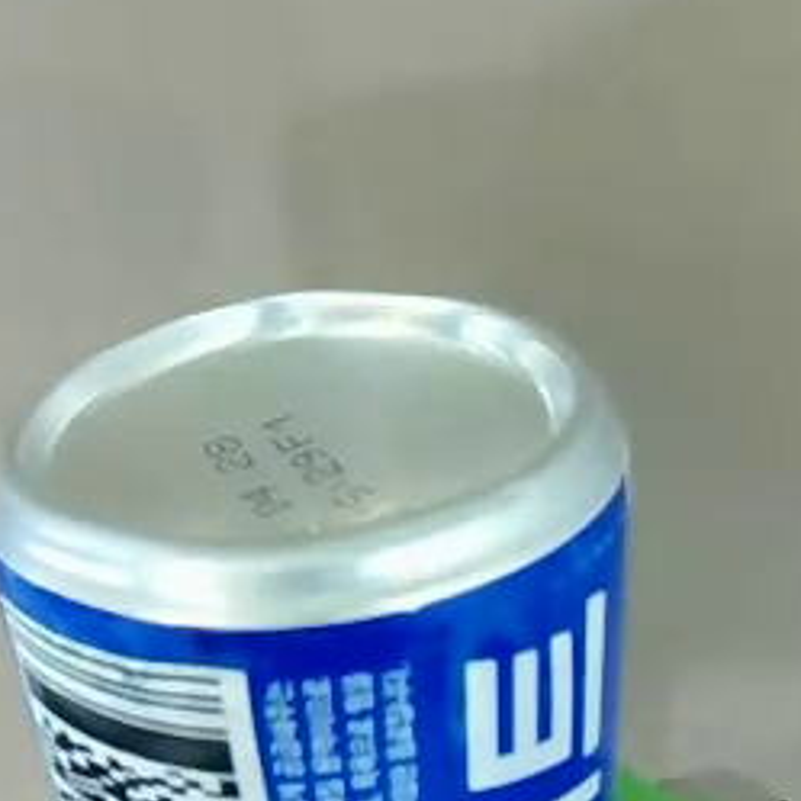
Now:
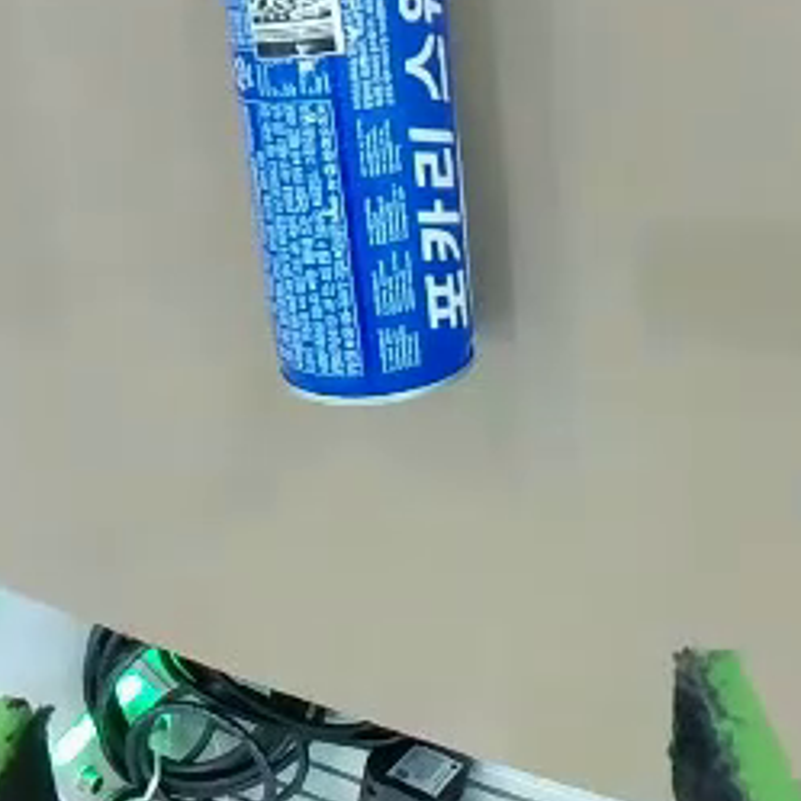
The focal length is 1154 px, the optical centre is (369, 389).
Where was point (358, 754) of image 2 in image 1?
out of view
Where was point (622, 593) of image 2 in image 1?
out of view
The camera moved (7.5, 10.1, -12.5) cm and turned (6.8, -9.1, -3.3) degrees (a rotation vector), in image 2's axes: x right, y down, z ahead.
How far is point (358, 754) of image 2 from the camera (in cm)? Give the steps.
In image 1: out of view, so can't triangulate
Depth ≈ 56.7 cm
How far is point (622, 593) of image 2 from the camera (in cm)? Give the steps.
In image 1: out of view, so can't triangulate
Depth ≈ 30.3 cm
